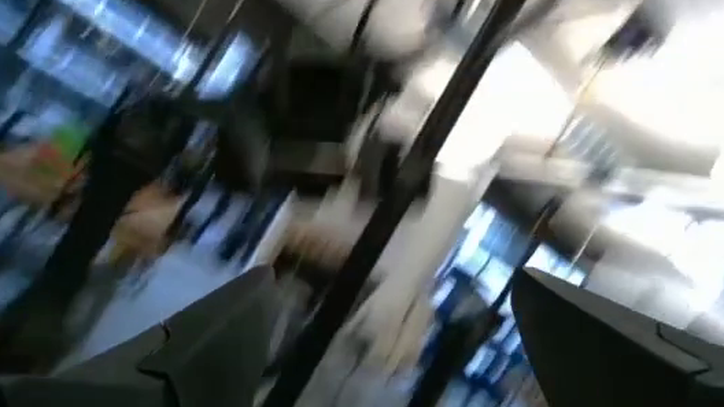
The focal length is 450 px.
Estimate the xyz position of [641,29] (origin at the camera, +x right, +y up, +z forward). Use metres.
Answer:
(1.618, 1.010, 2.572)

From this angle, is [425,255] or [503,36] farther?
[425,255]

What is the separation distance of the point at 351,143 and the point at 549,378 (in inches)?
9.78

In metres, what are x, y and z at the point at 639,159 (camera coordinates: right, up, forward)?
(2.138, 0.337, 3.406)

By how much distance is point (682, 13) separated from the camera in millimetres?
2343

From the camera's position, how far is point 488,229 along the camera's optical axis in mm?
3888

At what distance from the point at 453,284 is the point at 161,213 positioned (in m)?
2.483

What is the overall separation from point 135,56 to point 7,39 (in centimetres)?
87.1

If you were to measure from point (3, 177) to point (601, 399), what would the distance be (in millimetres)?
1943

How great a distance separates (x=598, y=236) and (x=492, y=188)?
1297 mm

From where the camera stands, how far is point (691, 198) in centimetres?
326.9

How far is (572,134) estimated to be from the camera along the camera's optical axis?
3.489 m

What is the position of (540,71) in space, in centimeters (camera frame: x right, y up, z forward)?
(136.6, 100.5, 340.0)

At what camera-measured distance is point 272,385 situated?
668mm

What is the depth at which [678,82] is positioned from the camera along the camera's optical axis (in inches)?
105.76

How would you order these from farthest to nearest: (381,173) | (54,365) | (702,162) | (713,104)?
(702,162) → (713,104) → (54,365) → (381,173)

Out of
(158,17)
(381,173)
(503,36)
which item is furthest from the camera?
(158,17)

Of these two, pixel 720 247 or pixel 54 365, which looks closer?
pixel 54 365

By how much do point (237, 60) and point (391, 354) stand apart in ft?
8.997

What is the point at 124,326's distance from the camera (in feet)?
9.462

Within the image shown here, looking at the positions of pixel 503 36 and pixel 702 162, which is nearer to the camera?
pixel 503 36

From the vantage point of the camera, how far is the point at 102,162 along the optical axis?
533mm

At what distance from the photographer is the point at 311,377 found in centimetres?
67.9
